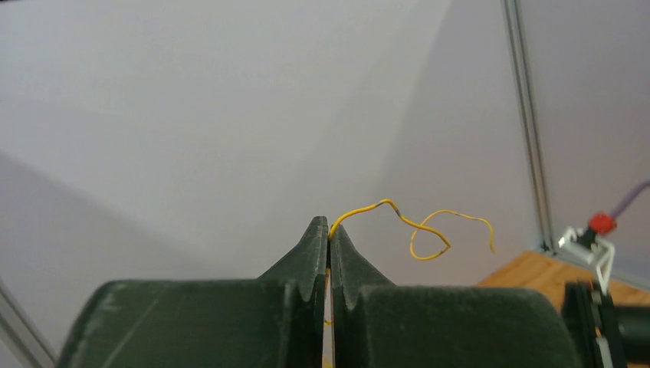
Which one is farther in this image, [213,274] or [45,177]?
[213,274]

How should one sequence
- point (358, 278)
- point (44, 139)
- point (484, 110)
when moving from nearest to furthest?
1. point (358, 278)
2. point (44, 139)
3. point (484, 110)

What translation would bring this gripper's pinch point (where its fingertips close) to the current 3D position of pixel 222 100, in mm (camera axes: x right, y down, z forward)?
(-203, -181, 471)

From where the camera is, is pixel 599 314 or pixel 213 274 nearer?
pixel 599 314

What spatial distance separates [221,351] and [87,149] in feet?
2.164

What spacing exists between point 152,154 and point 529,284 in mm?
965

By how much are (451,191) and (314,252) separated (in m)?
0.830

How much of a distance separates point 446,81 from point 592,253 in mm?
572

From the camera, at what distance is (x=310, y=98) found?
0.686m

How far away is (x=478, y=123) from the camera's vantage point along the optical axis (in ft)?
2.851

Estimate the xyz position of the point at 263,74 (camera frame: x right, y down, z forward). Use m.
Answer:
(-0.131, -0.219, 0.641)

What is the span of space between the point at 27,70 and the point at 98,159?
0.159 metres

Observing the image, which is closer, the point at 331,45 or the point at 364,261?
the point at 364,261

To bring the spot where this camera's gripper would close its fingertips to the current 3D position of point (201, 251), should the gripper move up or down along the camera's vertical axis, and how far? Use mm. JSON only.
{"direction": "down", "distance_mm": 107}

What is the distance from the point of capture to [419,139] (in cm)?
80.6

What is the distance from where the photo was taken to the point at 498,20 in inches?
33.10

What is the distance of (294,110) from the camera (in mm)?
676

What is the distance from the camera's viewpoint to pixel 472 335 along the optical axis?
0.032 metres

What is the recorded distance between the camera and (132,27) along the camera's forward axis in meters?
0.545

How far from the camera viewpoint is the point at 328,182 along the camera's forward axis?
730 millimetres

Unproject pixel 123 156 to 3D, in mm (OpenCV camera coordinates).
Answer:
(-362, -55, 572)

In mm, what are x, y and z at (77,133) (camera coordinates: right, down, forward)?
(-419, -89, 540)

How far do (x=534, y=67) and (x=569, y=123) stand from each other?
0.169 meters

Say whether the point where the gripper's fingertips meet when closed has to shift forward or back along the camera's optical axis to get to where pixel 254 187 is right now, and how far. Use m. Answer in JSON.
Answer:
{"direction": "forward", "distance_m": 0.521}

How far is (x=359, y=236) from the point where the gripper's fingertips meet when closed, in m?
0.645

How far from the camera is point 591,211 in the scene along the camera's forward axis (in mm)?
876

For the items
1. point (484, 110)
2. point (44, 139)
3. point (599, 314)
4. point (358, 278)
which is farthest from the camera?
point (484, 110)
